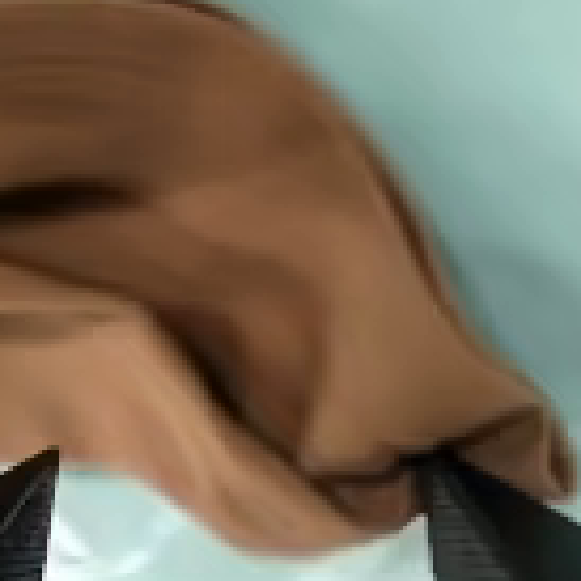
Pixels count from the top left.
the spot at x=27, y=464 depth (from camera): 181 mm
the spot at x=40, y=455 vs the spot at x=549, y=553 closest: the spot at x=549, y=553
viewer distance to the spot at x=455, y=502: 176 mm
